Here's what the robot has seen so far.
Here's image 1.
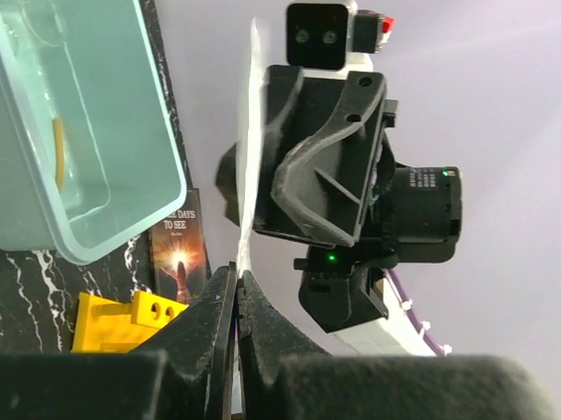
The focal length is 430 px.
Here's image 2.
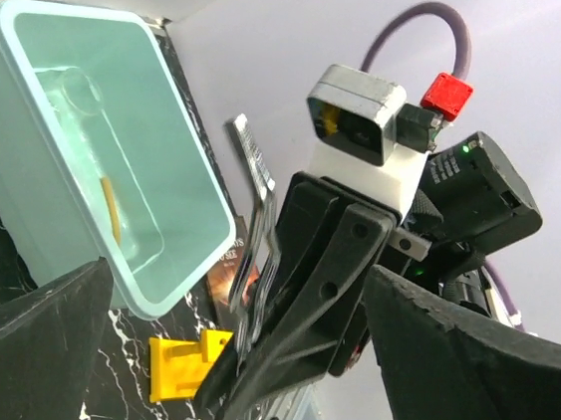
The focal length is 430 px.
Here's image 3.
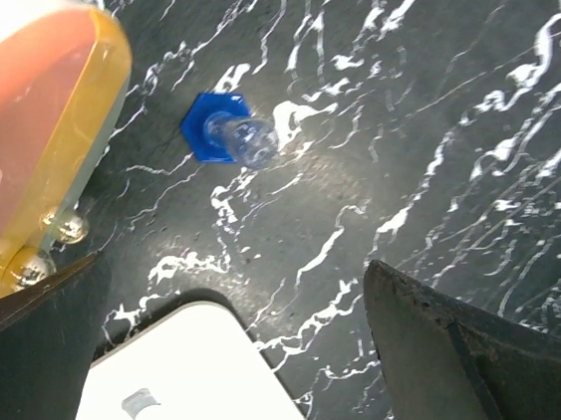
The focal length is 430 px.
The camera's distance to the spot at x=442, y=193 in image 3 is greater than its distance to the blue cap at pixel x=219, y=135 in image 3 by 79mm.
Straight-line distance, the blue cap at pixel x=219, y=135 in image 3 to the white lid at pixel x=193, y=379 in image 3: 208mm.
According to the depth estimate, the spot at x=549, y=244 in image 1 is 733mm from the camera.
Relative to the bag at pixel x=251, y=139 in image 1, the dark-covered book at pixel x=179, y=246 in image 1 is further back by 560mm.
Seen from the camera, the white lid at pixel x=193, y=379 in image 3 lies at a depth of 359mm.
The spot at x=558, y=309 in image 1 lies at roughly 746mm from the camera.
